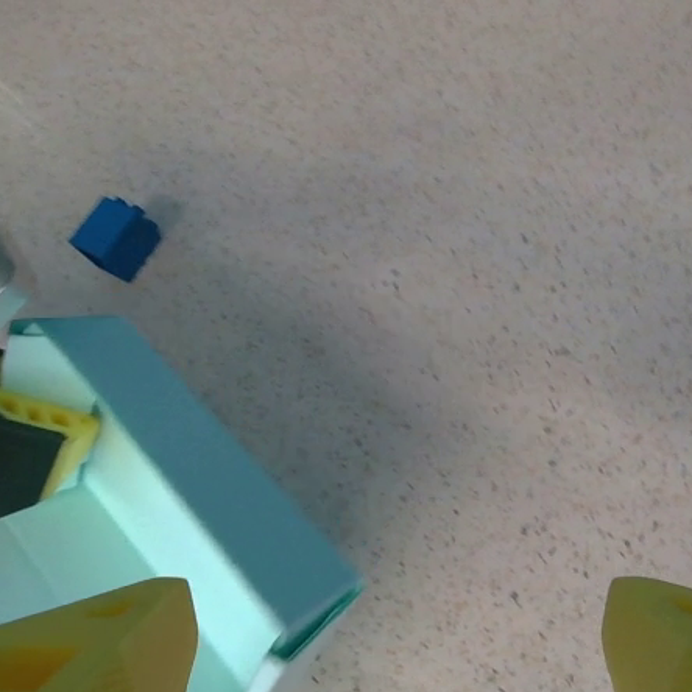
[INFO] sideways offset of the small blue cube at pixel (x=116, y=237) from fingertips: 0.173 m left
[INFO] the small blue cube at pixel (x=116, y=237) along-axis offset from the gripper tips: 0.311 m
